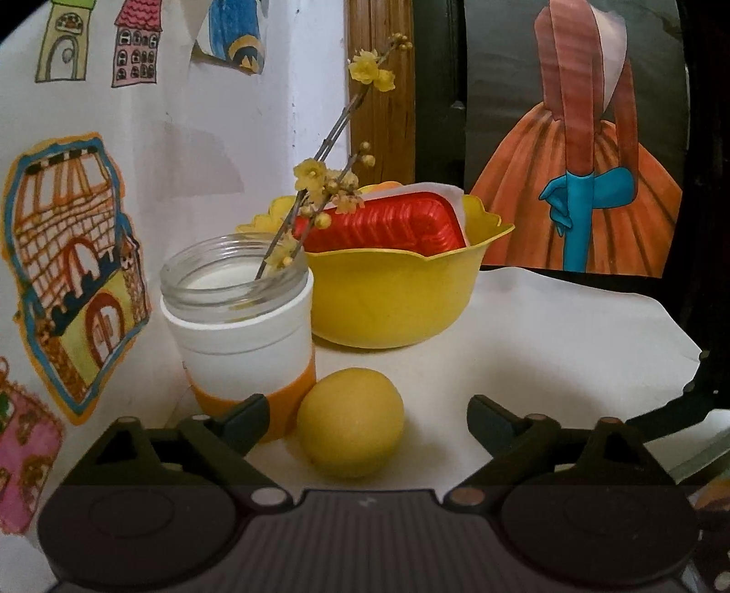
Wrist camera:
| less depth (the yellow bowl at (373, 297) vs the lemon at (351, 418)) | lemon |
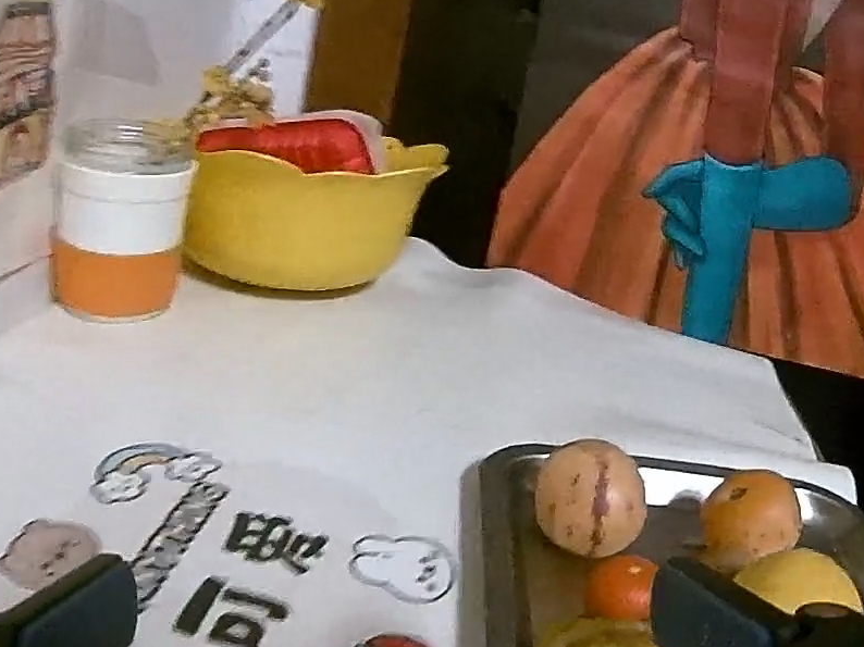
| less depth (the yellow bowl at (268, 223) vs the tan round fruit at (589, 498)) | tan round fruit |
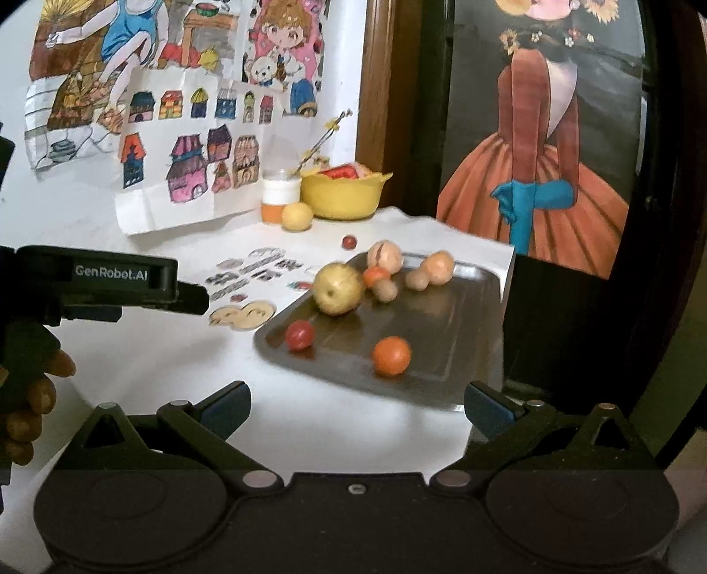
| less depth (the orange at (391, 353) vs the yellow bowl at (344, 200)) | orange |
